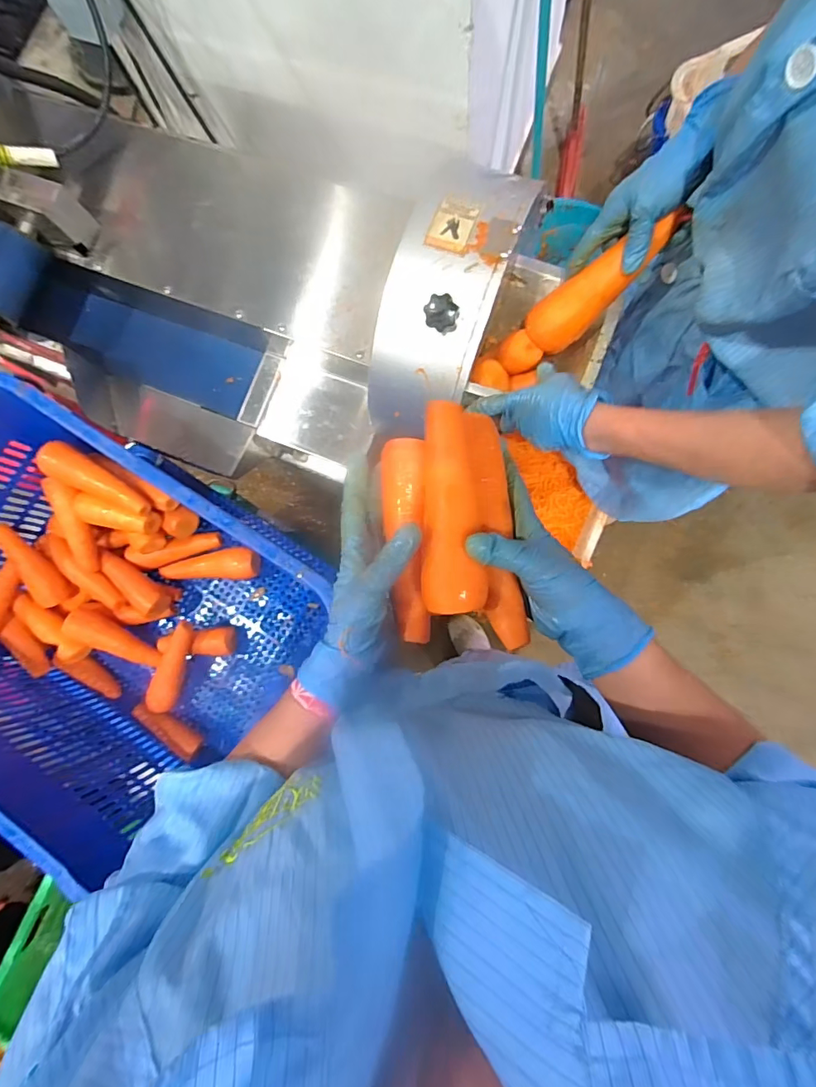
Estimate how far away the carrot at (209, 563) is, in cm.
79.5
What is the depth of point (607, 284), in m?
0.508
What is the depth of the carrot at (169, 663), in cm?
78.4
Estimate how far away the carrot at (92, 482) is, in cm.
69.9
